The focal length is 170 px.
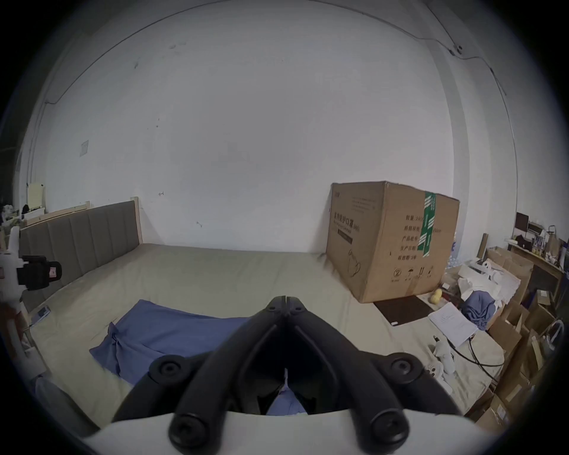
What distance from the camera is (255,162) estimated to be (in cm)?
104.6

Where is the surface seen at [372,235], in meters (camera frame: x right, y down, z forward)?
(0.338, 0.030, 0.591)

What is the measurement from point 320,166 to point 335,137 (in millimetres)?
237

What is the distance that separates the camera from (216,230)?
1129 mm

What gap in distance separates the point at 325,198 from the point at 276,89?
2.822ft

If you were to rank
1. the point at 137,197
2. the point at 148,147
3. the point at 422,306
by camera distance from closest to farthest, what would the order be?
the point at 422,306
the point at 148,147
the point at 137,197

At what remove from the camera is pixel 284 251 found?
1.203 meters

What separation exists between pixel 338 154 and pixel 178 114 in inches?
47.91

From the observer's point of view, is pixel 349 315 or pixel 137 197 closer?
pixel 349 315

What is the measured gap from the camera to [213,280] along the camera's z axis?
0.729 metres

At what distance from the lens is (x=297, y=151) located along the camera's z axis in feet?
3.419

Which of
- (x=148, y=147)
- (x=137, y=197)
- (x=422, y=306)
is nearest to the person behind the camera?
(x=422, y=306)

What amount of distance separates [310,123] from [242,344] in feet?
4.004

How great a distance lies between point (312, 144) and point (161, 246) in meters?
1.318

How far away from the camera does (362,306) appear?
0.593 m

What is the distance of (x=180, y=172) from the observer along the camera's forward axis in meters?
1.020

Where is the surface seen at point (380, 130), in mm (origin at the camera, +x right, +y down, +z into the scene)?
(730, -742, 1013)

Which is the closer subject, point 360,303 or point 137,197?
point 360,303

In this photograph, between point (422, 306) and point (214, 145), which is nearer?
point (422, 306)

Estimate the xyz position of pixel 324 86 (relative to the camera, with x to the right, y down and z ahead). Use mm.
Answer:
(293, -1025, 921)

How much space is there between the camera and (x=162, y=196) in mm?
1046

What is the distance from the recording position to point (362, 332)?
0.449 meters

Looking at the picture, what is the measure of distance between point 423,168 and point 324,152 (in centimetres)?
95.9
